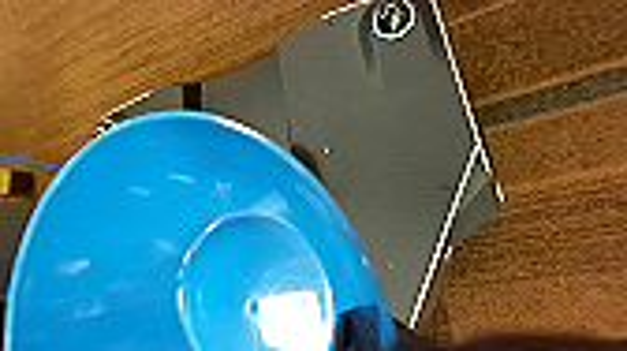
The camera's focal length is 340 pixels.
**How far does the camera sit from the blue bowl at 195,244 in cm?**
19.4 centimeters.

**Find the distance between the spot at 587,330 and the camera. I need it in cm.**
48.3 centimeters.

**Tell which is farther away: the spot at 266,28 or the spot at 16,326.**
The spot at 266,28.

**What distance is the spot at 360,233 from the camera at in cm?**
41.1 centimeters.

